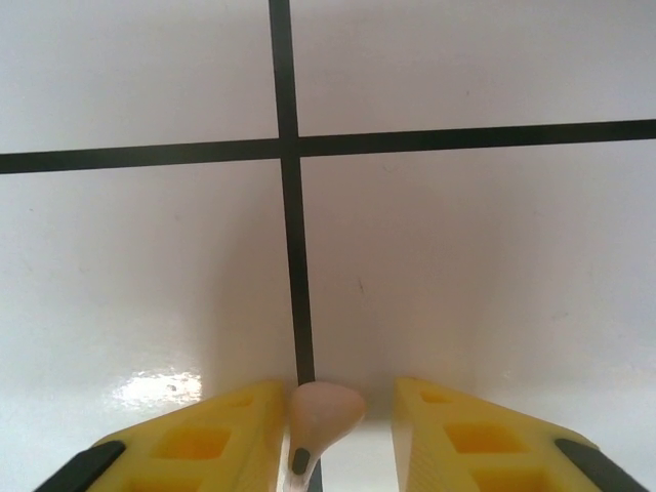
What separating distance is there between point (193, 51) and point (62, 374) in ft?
0.252

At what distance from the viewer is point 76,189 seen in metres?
0.082

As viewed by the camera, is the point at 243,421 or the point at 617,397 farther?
the point at 617,397

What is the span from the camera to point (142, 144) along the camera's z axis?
81 mm

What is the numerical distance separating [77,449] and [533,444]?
0.329 feet

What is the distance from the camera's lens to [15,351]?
9.0 centimetres

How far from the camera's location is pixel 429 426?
67mm

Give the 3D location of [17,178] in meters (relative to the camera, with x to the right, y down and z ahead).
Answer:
(-0.063, -0.015, 0.082)

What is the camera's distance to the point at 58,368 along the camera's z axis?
0.301 ft

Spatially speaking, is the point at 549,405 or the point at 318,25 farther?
the point at 549,405

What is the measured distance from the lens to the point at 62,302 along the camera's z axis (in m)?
0.088

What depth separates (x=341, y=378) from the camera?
9.4 cm

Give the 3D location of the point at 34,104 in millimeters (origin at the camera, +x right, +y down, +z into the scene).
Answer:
(-57, -29, 78)

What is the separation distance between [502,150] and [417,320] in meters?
0.040

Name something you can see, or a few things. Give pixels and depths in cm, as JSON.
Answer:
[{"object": "white floor", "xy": [461, 257], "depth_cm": 8.8}, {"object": "loose earbud", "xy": [326, 407], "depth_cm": 9.3}]

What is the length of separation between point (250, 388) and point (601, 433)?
0.087 m

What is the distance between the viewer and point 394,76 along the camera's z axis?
0.079m
